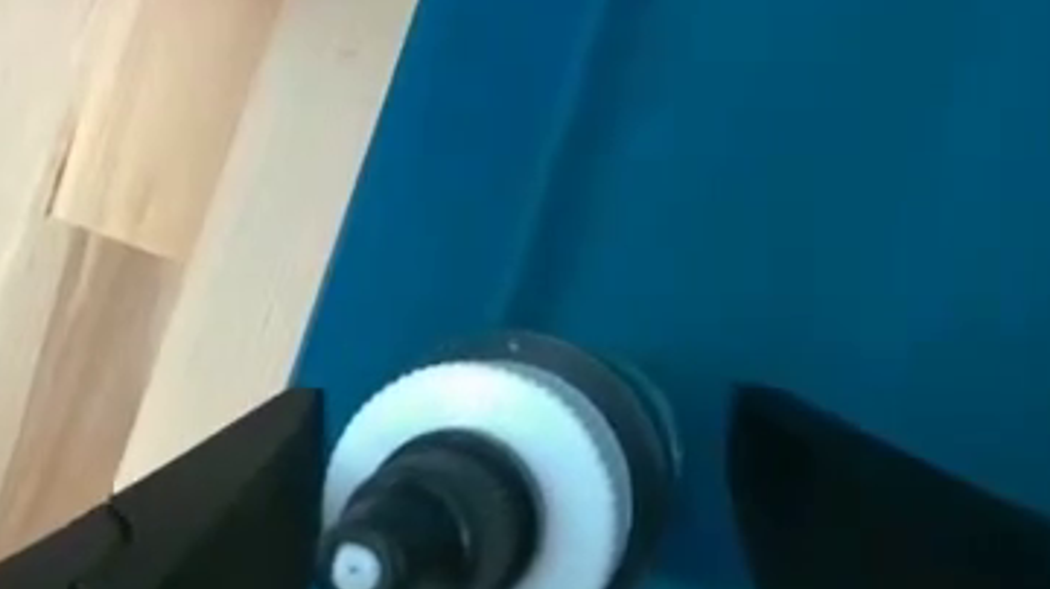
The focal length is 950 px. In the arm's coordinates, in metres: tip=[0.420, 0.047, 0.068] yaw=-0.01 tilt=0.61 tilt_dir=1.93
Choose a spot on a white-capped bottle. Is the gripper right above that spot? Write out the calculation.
White-capped bottle: at (471, 505)
Spot straight below the gripper: (534, 433)
Offset right in the picture ≈ 0.001 m
Offset up in the picture ≈ -0.008 m
Picture right, in the arm's axes = (cos(yaw), sin(yaw)) = (cos(-0.01), sin(-0.01)) = (1.000, -0.010)
Picture up, in the arm's axes = (-sin(yaw), cos(yaw)) = (0.010, 1.000)
Move = offset right × picture right + offset up × picture up = 0.001 × (1.000, -0.010) + (-0.008) × (0.010, 1.000) = (0.001, -0.008) m
Target = tip + move = (0.420, 0.047) + (0.001, -0.008) = (0.421, 0.039) m
Distance to move = √(0.001² + (-0.008)²) = 0.008 m
Lined up (within 0.02 m)? 0.008 < 0.02, so yes
